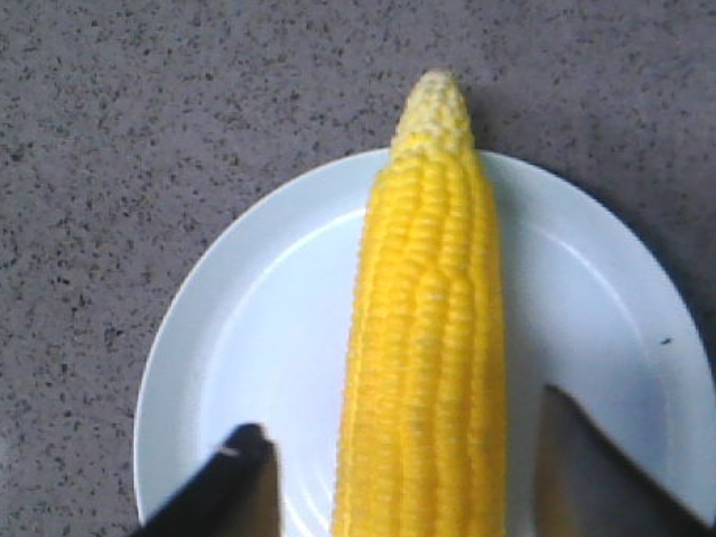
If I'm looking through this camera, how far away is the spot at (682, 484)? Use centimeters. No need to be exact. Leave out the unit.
21
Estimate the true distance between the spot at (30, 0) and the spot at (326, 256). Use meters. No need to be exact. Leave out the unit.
0.19
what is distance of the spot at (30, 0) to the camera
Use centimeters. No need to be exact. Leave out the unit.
35
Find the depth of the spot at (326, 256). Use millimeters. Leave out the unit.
273
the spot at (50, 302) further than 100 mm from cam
Yep
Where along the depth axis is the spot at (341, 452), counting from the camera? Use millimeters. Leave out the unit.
223
